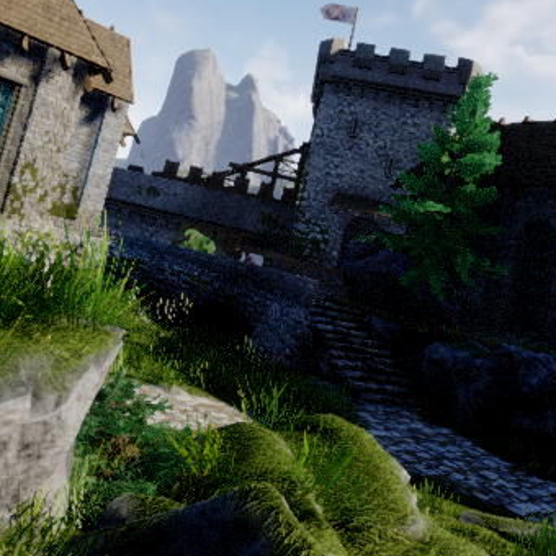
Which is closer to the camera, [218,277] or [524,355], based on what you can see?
[524,355]

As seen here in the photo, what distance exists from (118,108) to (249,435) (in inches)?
689

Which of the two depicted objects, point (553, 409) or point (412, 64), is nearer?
point (553, 409)

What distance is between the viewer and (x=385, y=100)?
129 feet

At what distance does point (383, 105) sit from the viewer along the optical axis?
39.4m

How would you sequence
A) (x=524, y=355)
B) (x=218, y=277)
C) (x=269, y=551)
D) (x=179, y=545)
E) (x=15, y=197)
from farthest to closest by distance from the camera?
1. (x=218, y=277)
2. (x=15, y=197)
3. (x=524, y=355)
4. (x=179, y=545)
5. (x=269, y=551)

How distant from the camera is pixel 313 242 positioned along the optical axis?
3969 centimetres

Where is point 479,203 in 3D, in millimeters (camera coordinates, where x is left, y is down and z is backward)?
(-7421, -2979, -20578)

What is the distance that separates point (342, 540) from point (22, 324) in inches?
125

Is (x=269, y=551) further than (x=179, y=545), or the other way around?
(x=179, y=545)

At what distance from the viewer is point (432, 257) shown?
1998 cm

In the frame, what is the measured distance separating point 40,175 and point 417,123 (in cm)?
3095

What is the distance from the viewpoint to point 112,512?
13.9ft

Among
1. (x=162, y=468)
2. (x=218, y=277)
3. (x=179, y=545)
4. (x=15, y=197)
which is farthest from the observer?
(x=218, y=277)

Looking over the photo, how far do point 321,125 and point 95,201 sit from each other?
23.7m

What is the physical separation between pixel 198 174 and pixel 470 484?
117 ft

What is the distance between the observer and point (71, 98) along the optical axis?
1599 centimetres

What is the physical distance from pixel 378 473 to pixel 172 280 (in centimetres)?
1362

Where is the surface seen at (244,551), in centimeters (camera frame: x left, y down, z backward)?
(20, 137, -297)

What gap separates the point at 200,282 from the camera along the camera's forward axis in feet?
60.5

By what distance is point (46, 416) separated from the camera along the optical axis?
3.09 m

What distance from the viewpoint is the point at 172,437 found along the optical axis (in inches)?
241

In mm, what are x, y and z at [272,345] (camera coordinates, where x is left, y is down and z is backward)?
(261, 1807, -15695)
